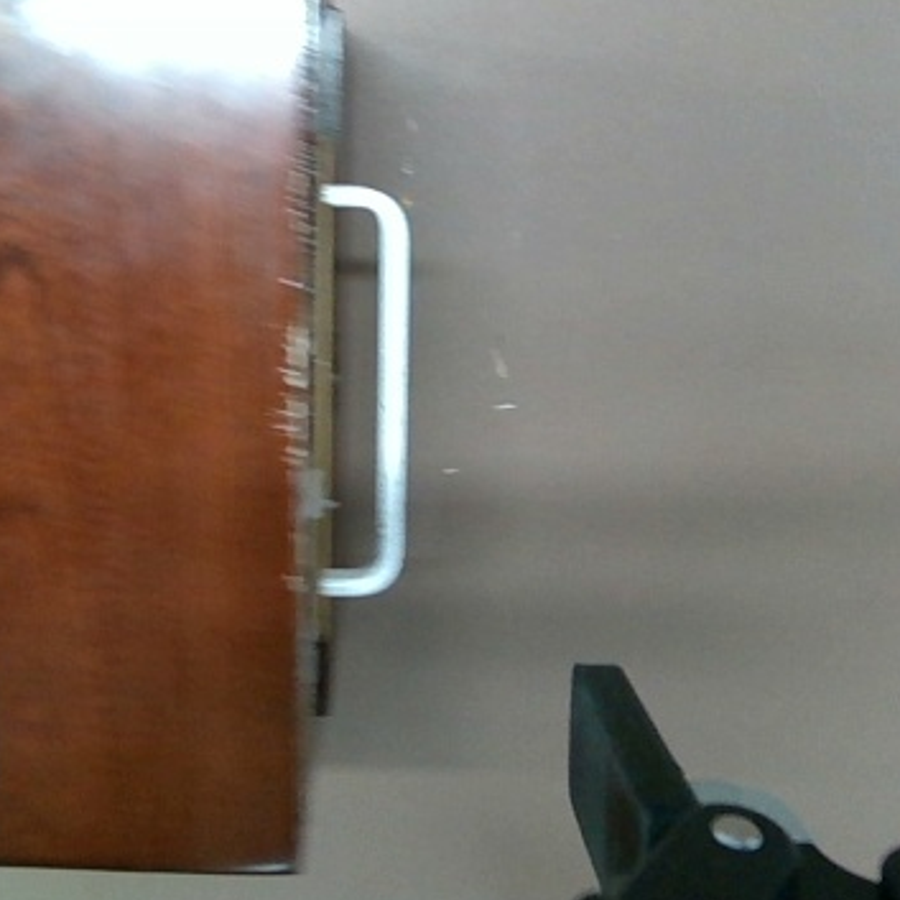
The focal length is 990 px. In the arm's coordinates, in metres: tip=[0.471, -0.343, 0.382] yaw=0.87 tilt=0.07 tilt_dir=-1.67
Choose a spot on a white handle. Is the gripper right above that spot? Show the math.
White handle: at (345, 582)
Going straight down, the gripper lands at: (365, 337)
Error right in the picture ≈ -0.004 m
Error up in the picture ≈ -0.081 m
Picture right, in the arm's axes = (cos(yaw), sin(yaw)) = (cos(0.87), sin(0.87)) = (0.645, 0.764)
Picture up, in the arm's axes = (-sin(yaw), cos(yaw)) = (-0.764, 0.645)
Move = error right × picture right + error up × picture up = -0.004 × (0.645, 0.764) + (-0.081) × (-0.764, 0.645) = (0.059, -0.055) m
Goal = tip + move = (0.471, -0.343) + (0.059, -0.055) = (0.530, -0.398) m
Distance to move = √(0.059² + (-0.055)²) = 0.081 m
Lined up (within 0.02 m)? 0.081 ≥ 0.02, so no
